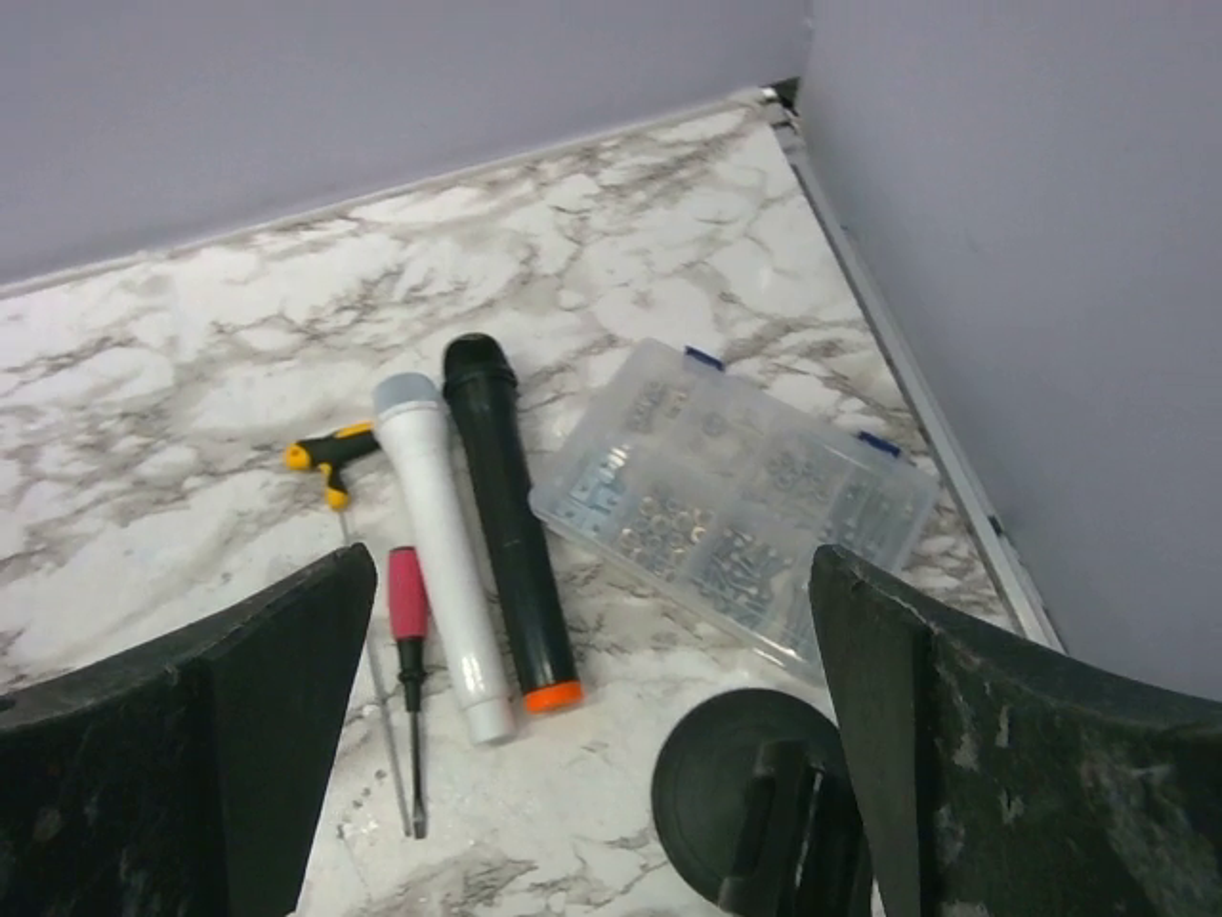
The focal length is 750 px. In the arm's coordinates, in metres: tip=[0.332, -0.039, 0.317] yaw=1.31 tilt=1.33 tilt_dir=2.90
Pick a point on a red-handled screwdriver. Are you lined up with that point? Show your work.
Red-handled screwdriver: pixel (405, 581)
Spot straight below the gripper: (657, 739)
Error right in the image ≈ -0.147 m
Error up in the image ≈ 0.089 m
Image right, in the arm's axes = (cos(yaw), sin(yaw)) = (cos(1.31), sin(1.31)) = (0.258, 0.966)
Image up, in the arm's axes = (-sin(yaw), cos(yaw)) = (-0.966, 0.258)
Move = error right × image right + error up × image up = -0.147 × (0.258, 0.966) + 0.089 × (-0.966, 0.258) = (-0.124, -0.119) m
New position = tip + move = (0.332, -0.039) + (-0.124, -0.119) = (0.208, -0.158) m
Distance to move = √((-0.124)² + (-0.119)²) = 0.172 m
Lined up (within 0.02 m)? 0.172 ≥ 0.02, so no
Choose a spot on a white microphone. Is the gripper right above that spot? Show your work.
White microphone: pixel (409, 409)
Spot straight below the gripper: (657, 739)
Error right in the image ≈ -0.145 m
Error up in the image ≈ 0.189 m
Image right, in the arm's axes = (cos(yaw), sin(yaw)) = (cos(1.31), sin(1.31)) = (0.258, 0.966)
Image up, in the arm's axes = (-sin(yaw), cos(yaw)) = (-0.966, 0.258)
Move = error right × image right + error up × image up = -0.145 × (0.258, 0.966) + 0.189 × (-0.966, 0.258) = (-0.220, -0.091) m
New position = tip + move = (0.332, -0.039) + (-0.220, -0.091) = (0.112, -0.130) m
Distance to move = √((-0.220)² + (-0.091)²) = 0.238 m
Lined up (within 0.02 m)? 0.238 ≥ 0.02, so no
